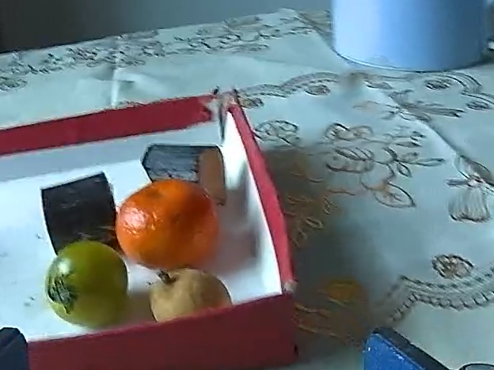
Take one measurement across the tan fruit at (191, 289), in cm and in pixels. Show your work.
Actual size ≈ 2.8 cm
Opposite edges: (149, 299), (222, 282)
Size in pixels = √((222 − 149)² + (299 − 282)²) = 75 px
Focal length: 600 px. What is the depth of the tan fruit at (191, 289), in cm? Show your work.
Depth = focal length × actual size / size in pixels = 600 × 2.8 / 75 = 22.4 cm
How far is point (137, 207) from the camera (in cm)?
25.4
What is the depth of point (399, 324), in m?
0.218
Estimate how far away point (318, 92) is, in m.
0.437
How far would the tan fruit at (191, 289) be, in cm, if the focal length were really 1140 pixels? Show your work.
Depth = focal length × actual size / size in pixels = 1140 × 2.8 / 75 = 42.6 cm
